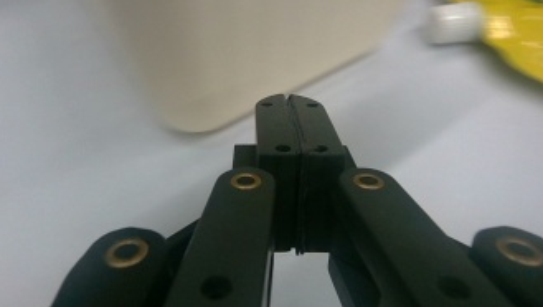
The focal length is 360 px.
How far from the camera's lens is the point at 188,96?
140 millimetres

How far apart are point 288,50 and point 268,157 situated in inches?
3.03

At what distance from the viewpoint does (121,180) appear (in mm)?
151

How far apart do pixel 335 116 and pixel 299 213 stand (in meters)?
0.091

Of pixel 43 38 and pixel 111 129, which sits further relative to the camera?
pixel 43 38

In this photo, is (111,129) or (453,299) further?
(111,129)

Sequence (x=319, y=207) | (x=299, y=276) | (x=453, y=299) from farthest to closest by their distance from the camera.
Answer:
(x=299, y=276) > (x=319, y=207) > (x=453, y=299)

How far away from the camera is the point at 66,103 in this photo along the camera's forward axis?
0.567 feet

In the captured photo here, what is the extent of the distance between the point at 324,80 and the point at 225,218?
0.430 feet

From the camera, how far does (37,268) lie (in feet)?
0.428

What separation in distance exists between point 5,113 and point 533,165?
24.5 cm

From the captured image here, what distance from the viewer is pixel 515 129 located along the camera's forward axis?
0.168 meters

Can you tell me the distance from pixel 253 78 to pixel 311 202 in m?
0.079

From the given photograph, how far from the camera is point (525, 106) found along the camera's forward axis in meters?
0.175

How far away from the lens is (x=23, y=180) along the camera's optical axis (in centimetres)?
15.0

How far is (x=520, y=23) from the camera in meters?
0.186

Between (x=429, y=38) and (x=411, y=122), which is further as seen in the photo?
(x=429, y=38)

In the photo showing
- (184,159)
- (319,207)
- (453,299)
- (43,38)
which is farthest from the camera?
(43,38)

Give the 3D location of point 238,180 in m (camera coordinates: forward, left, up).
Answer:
(0.080, 0.007, -0.006)

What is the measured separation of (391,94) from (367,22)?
37 mm

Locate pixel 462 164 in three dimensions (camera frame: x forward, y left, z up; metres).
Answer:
(0.158, -0.084, -0.005)

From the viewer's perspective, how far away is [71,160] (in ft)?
0.510

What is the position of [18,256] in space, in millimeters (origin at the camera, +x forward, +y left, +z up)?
(133, 95, -39)
